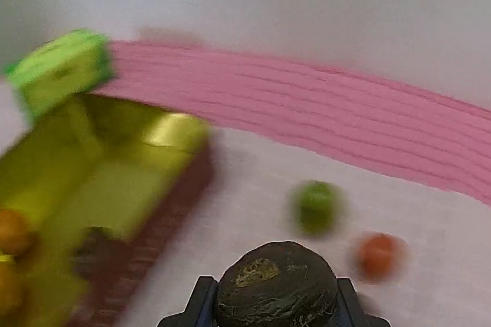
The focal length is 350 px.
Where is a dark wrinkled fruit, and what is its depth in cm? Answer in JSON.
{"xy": [275, 296], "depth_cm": 10.0}
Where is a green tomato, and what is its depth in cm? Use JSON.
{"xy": [317, 203], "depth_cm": 23.2}
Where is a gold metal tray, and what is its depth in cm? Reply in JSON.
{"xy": [100, 162], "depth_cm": 30.6}
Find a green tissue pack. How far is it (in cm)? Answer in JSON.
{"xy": [75, 61], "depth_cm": 35.7}
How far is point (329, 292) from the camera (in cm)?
10.5
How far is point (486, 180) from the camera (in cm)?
28.3
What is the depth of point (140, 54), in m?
0.457
